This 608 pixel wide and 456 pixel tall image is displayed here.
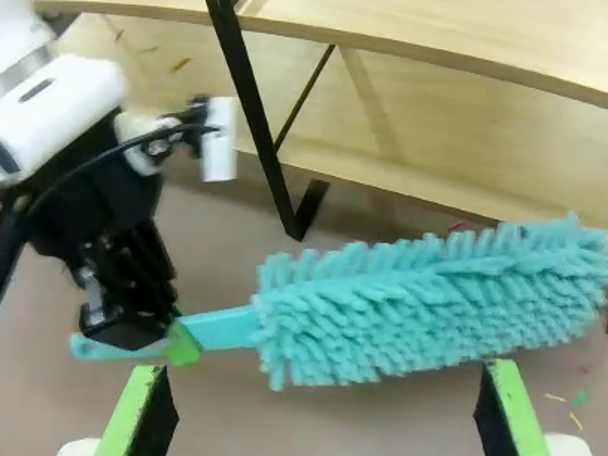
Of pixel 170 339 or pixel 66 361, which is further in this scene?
pixel 66 361

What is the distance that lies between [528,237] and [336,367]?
164mm

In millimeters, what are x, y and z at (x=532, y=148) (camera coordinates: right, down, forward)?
(223, -78, 490)

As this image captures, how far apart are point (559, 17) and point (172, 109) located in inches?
16.40

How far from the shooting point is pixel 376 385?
563mm

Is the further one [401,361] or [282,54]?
[282,54]

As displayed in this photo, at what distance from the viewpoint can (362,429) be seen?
543 mm

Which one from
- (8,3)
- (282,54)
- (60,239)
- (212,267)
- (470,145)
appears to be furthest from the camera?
(212,267)

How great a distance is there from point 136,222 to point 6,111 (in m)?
0.099

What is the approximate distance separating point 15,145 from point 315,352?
23.4 centimetres

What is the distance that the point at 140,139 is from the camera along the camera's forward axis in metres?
0.279

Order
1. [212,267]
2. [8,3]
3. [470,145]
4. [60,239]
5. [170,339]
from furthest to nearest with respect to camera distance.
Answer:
[212,267]
[470,145]
[170,339]
[60,239]
[8,3]

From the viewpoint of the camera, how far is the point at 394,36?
0.339 metres

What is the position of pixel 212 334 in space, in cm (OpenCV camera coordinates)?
(-6.5, 7.6, 37.5)

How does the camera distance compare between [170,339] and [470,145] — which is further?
[470,145]

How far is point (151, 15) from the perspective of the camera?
1.347ft

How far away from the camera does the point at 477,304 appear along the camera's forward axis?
14.14 inches

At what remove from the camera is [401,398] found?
553 millimetres

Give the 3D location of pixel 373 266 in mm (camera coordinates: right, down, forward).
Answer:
(47, 26, 366)

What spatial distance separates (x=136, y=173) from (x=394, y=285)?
0.180 metres

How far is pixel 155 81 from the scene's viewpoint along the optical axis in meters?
0.617

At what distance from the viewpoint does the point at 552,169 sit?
476 mm

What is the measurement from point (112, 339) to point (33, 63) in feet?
0.540
